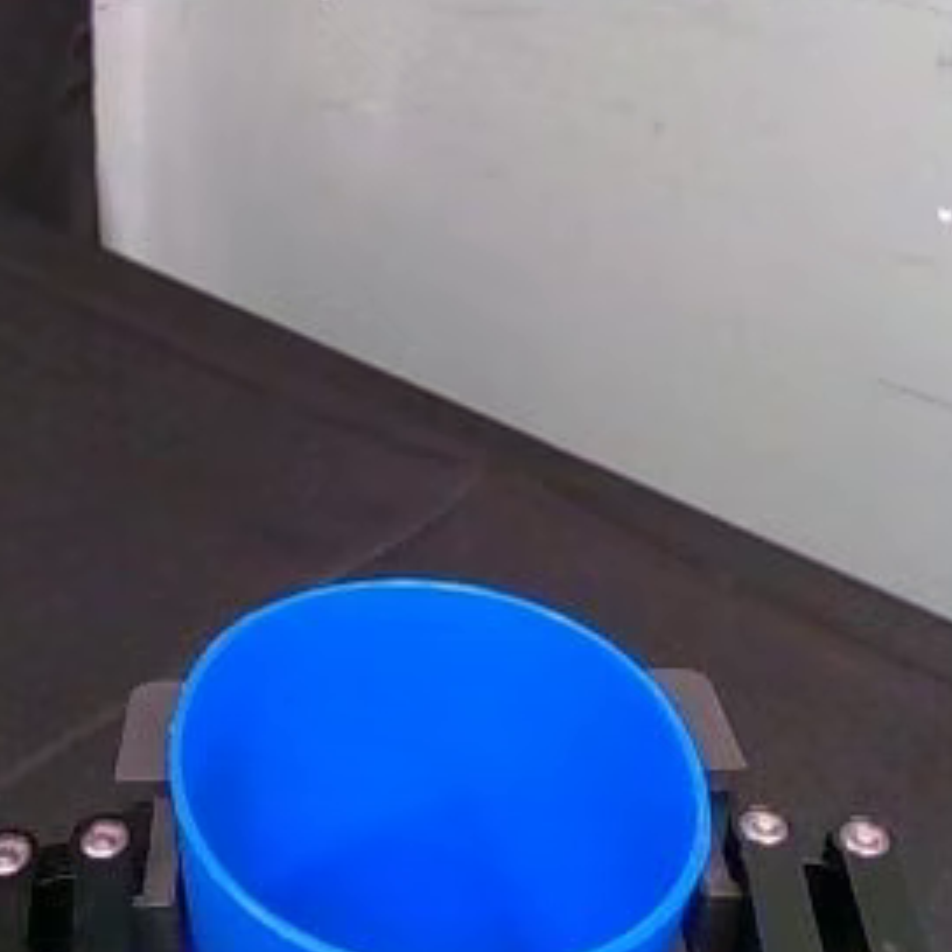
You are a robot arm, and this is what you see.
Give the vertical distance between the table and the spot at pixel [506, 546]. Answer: about 0.000 meters
